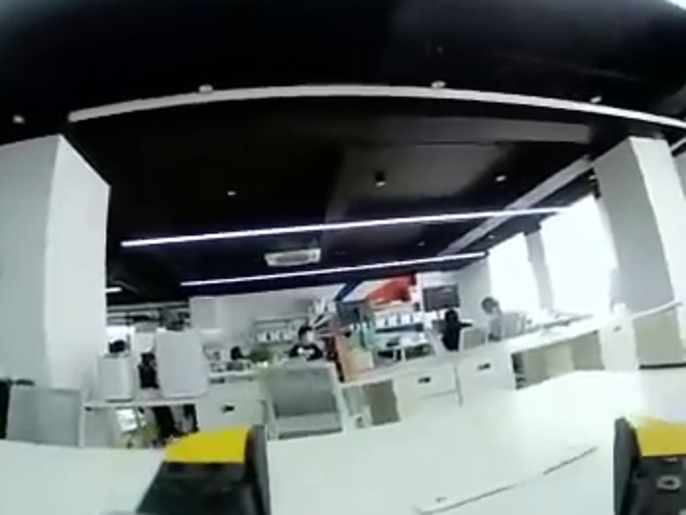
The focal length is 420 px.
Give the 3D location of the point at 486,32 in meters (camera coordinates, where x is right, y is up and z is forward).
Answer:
(0.941, 1.584, 2.473)

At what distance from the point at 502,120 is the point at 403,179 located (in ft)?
4.42

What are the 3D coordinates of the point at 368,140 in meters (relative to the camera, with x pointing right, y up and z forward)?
(0.206, 1.028, 3.568)

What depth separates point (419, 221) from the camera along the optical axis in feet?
16.94

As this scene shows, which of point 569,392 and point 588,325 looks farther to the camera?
point 588,325

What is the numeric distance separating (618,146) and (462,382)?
3.47m

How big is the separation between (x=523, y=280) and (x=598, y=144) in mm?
2193

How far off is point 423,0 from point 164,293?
528.3 centimetres

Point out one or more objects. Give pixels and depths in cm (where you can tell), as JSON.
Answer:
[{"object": "table stand white pillars", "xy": [30, 276]}, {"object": "thin flat strip", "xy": [514, 482], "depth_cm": 47.8}]

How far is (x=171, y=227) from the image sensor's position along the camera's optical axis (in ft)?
15.38

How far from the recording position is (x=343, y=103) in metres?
3.04

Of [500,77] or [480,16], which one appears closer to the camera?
[480,16]

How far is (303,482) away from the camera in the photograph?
0.66 m

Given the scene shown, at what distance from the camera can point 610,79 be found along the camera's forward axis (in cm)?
296.4

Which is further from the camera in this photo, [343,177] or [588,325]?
[343,177]

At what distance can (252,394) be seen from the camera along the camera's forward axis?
2296mm

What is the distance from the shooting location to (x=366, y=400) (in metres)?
2.74

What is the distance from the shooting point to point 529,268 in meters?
5.42
